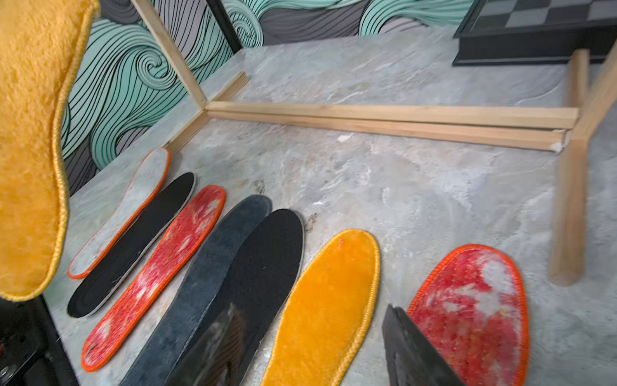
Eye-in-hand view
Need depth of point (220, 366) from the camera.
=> approx. 76mm
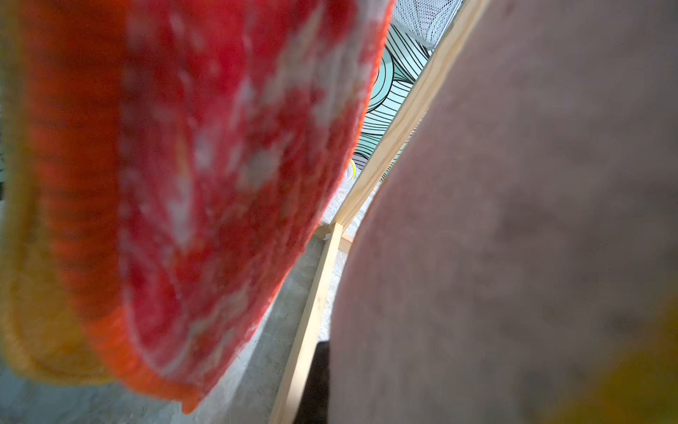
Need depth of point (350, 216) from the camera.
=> approx. 335mm
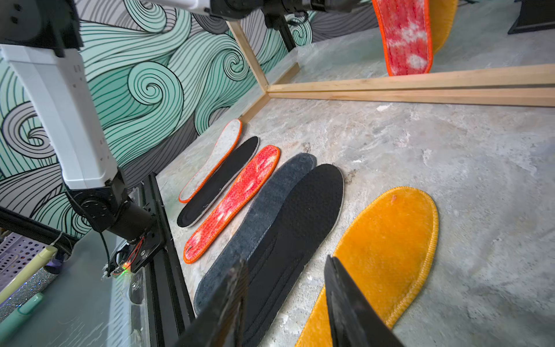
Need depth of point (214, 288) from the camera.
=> approx. 255mm
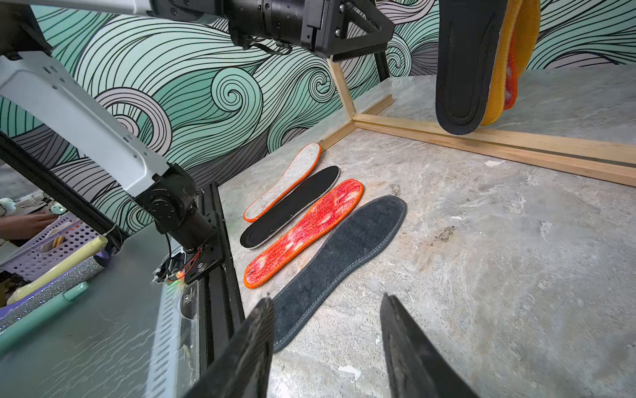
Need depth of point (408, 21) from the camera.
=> approx. 689mm
